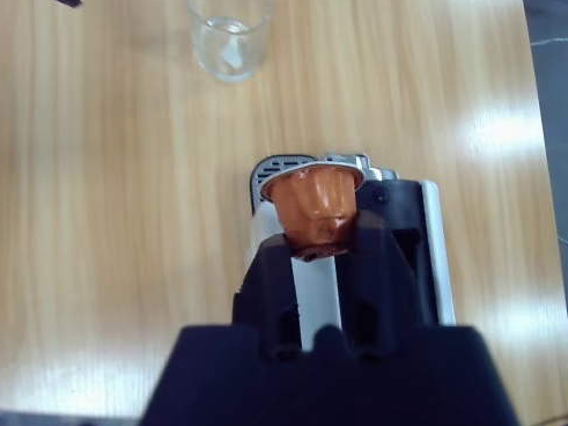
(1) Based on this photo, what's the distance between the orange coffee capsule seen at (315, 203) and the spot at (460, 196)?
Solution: 37.1 centimetres
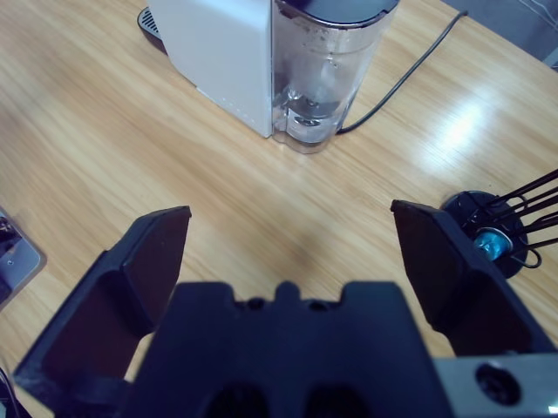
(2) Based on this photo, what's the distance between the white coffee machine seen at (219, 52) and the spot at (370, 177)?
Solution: 21.9 centimetres
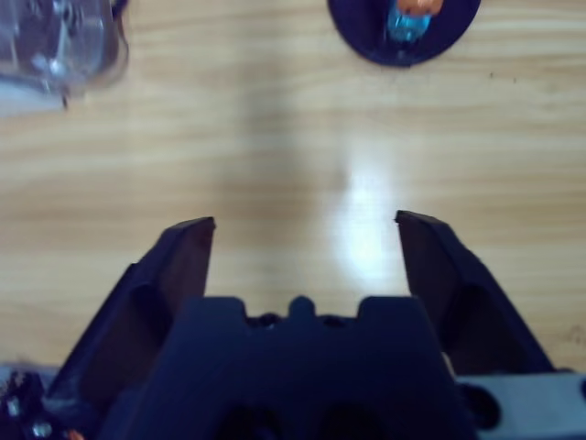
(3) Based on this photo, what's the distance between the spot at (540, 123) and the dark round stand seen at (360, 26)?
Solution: 16.1 centimetres
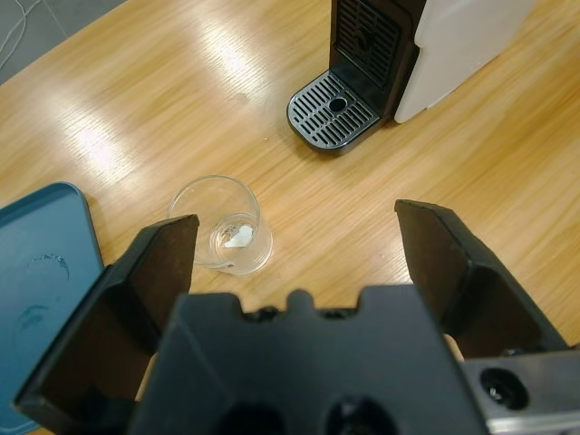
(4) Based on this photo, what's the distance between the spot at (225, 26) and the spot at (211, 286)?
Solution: 34.4 centimetres
